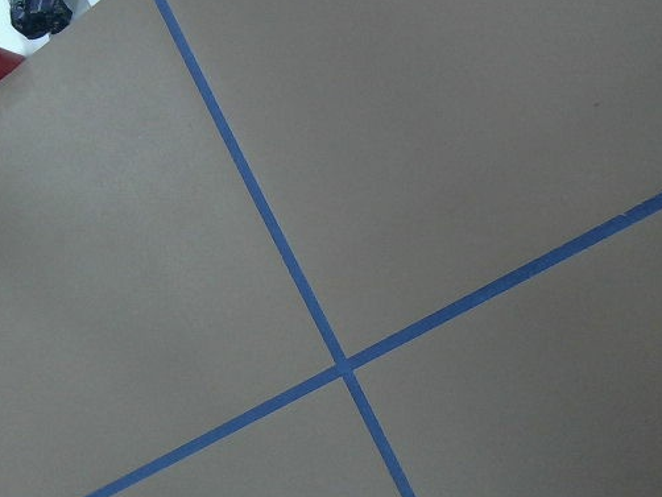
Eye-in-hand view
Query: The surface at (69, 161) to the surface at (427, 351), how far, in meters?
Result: 0.378 meters
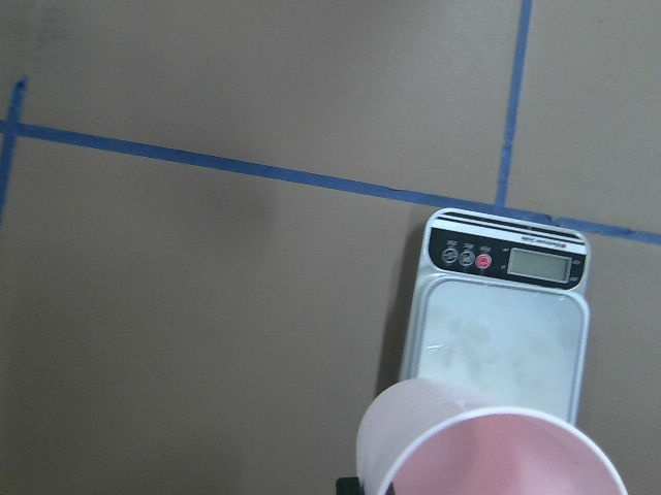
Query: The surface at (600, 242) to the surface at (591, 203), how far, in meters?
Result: 0.036 meters
